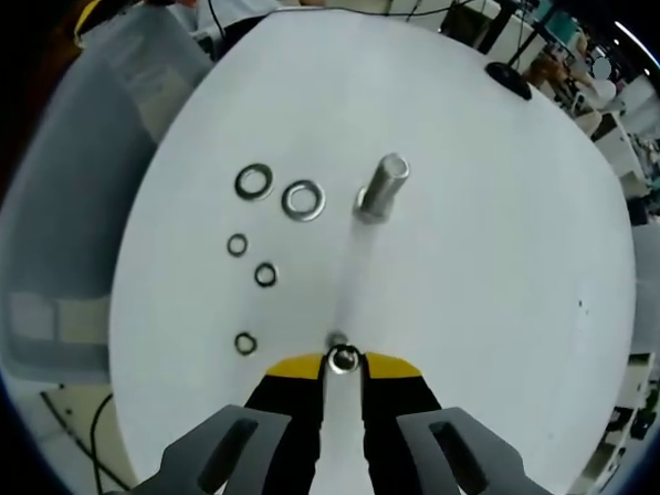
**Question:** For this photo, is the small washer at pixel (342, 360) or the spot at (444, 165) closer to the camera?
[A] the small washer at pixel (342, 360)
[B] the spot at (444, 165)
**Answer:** A

